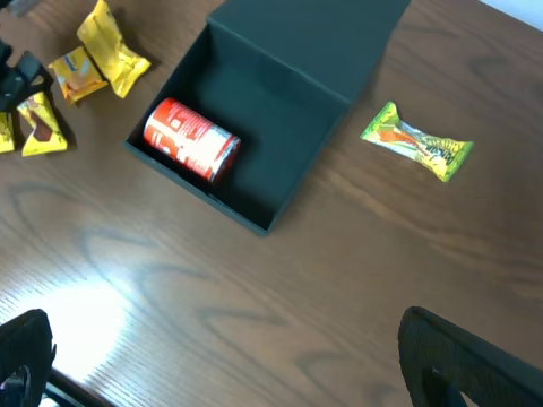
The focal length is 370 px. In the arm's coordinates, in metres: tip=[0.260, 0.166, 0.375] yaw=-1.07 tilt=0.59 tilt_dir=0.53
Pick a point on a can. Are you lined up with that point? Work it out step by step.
Can: at (183, 135)
Going straight down, the gripper lands at: (226, 277)
Gap right in the image ≈ -0.050 m
Gap up in the image ≈ 0.164 m
Image right, in the arm's axes = (cos(yaw), sin(yaw)) = (cos(-1.07), sin(-1.07)) = (0.480, -0.877)
Image up, in the arm's axes = (-sin(yaw), cos(yaw)) = (0.877, 0.480)
Move = gap right * image right + gap up * image up = -0.050 * (0.480, -0.877) + 0.164 * (0.877, 0.480) = (0.120, 0.123) m
Target = tip + move = (0.260, 0.166) + (0.120, 0.123) = (0.380, 0.289) m
Length of the move = sqrt(0.120^2 + 0.123^2) = 0.172 m
Lined up (within 0.02 m)? 0.172 >= 0.02, so no
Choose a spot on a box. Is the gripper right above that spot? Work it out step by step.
Box: at (274, 69)
Going straight down, the gripper lands at: (226, 277)
Gap right in the image ≈ 0.057 m
Gap up in the image ≈ 0.250 m
Image right, in the arm's axes = (cos(yaw), sin(yaw)) = (cos(-1.07), sin(-1.07)) = (0.480, -0.877)
Image up, in the arm's axes = (-sin(yaw), cos(yaw)) = (0.877, 0.480)
Move = gap right * image right + gap up * image up = 0.057 * (0.480, -0.877) + 0.250 * (0.877, 0.480) = (0.247, 0.070) m
Target = tip + move = (0.260, 0.166) + (0.247, 0.070) = (0.507, 0.236) m
Length of the move = sqrt(0.247^2 + 0.070^2) = 0.257 m
Lined up (within 0.02 m)? 0.257 >= 0.02, so no
